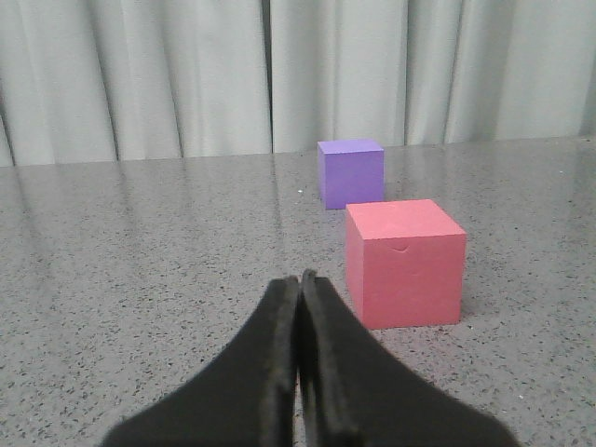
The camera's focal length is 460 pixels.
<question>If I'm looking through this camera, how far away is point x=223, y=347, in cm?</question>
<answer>26.2cm or so.</answer>
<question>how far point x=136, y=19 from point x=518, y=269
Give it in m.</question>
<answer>0.572m or so.</answer>
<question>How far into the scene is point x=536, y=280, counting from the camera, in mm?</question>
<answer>Somewhere near 320mm.</answer>
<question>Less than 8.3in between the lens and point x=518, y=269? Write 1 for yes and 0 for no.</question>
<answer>0</answer>
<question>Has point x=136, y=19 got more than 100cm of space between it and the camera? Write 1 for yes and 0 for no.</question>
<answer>0</answer>
